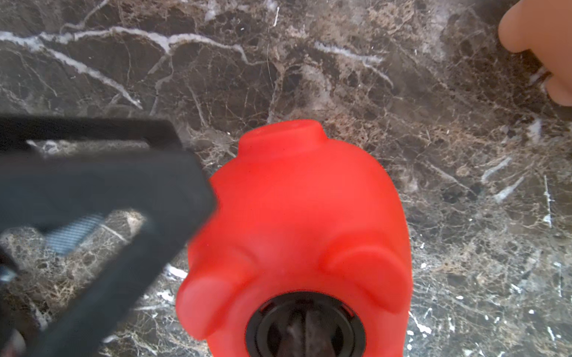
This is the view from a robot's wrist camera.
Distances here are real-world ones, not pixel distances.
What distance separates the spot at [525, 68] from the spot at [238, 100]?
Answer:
19.7 centimeters.
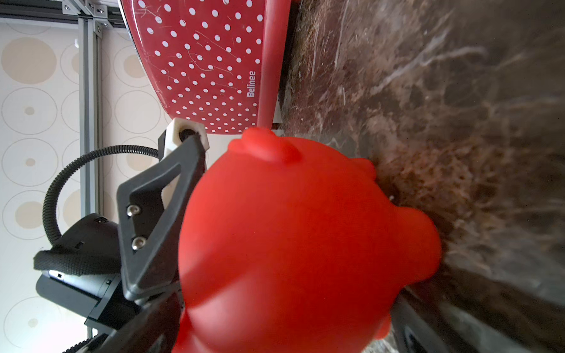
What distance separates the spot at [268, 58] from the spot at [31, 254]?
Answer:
66.4 centimeters.
